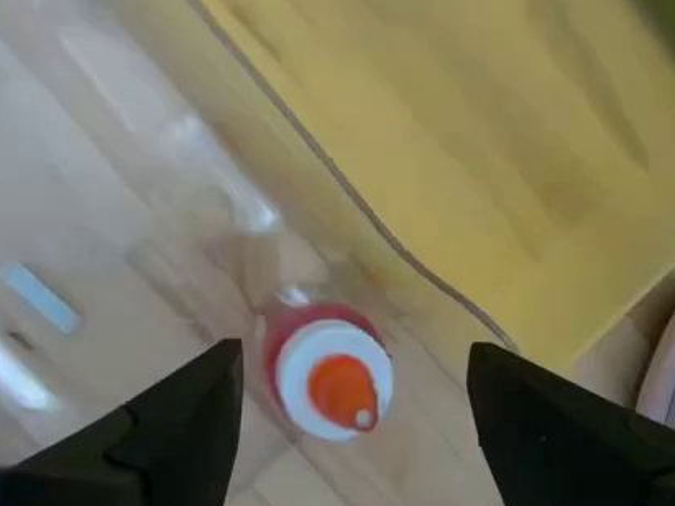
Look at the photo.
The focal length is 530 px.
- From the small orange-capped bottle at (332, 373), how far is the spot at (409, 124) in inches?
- 5.7 inches.
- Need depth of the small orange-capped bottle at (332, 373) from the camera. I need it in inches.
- 4.8 inches.
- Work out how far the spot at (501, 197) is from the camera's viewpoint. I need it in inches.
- 9.5 inches.
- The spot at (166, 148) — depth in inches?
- 8.5 inches.
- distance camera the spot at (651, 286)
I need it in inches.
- 9.6 inches.
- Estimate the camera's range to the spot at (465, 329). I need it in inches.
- 9.3 inches.
